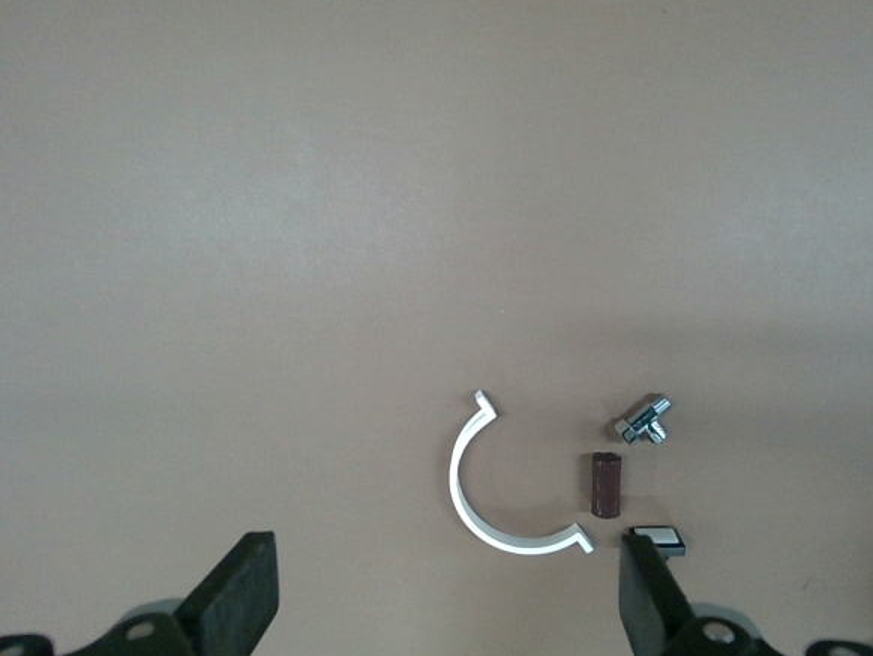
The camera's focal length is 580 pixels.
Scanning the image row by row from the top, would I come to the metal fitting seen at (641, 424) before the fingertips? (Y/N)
Y
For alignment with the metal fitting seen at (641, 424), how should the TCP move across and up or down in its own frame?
right: 6.5 inches and down: 2.0 inches
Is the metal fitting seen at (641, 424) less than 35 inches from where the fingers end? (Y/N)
Y
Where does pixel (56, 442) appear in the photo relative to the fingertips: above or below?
above
